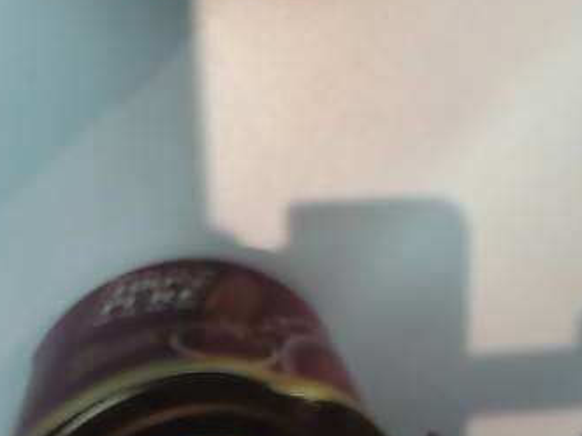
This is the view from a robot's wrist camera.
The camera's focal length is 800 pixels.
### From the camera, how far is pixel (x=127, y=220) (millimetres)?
Pixel (x=127, y=220) sits about 124 mm away.

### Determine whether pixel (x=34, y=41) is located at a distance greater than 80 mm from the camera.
Yes.

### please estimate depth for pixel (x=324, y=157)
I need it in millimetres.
Around 125 mm.

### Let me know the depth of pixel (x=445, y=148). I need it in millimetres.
Roughly 128 mm from the viewpoint.

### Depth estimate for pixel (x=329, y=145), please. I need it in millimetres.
Roughly 125 mm.

